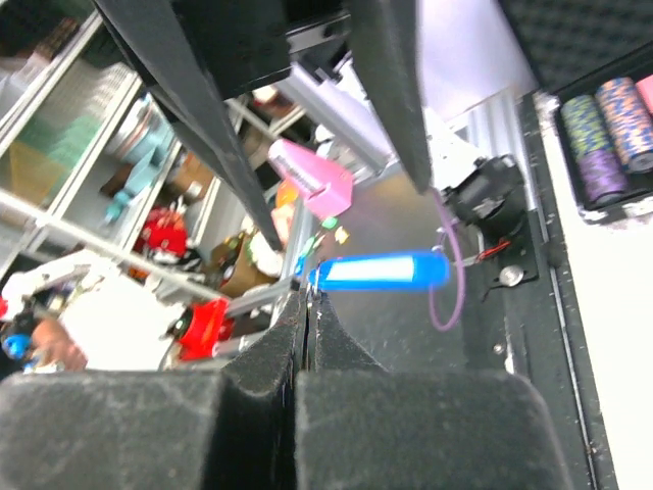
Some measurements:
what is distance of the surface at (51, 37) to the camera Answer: 1955 mm.
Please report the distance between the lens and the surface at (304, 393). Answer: 33 mm.
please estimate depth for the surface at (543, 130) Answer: 632 mm.
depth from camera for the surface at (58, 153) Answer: 1792 mm.
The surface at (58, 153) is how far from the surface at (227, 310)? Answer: 1358 mm.
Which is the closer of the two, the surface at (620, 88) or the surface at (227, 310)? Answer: The surface at (620, 88).
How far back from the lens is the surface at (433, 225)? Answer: 692 mm.
